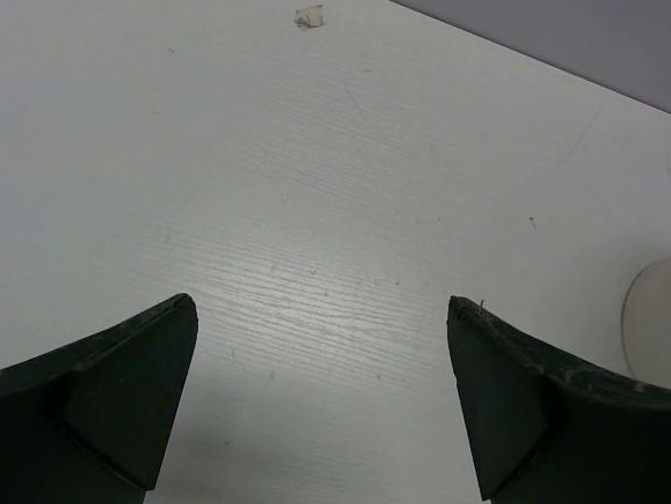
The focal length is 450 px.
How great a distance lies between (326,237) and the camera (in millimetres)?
357

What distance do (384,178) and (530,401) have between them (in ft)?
1.011

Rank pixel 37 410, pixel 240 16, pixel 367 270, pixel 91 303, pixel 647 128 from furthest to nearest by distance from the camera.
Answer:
pixel 647 128, pixel 240 16, pixel 367 270, pixel 91 303, pixel 37 410

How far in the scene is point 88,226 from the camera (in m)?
0.322

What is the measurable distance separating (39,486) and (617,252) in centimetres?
45.9

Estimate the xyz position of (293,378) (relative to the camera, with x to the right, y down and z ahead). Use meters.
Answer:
(-0.030, 0.091, 0.326)

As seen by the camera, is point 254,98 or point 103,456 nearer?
point 103,456

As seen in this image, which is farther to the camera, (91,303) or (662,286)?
(662,286)

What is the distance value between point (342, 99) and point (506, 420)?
0.338m

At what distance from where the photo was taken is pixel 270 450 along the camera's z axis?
0.311m

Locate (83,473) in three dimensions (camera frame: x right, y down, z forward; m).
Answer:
(-0.047, 0.042, 0.084)

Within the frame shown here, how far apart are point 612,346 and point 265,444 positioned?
0.992ft

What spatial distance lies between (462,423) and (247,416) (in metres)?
0.162

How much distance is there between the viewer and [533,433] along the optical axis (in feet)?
0.276

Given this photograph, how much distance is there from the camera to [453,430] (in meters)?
0.340

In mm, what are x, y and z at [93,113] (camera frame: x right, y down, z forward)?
(-183, -105, 342)

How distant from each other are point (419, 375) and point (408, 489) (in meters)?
0.081

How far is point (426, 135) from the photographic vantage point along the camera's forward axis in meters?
0.398

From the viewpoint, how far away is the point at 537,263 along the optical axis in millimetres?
391

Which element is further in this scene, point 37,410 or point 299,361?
point 299,361

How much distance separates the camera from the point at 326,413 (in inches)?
12.78

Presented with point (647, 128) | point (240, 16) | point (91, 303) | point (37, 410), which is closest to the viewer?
point (37, 410)

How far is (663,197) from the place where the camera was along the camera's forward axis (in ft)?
1.437
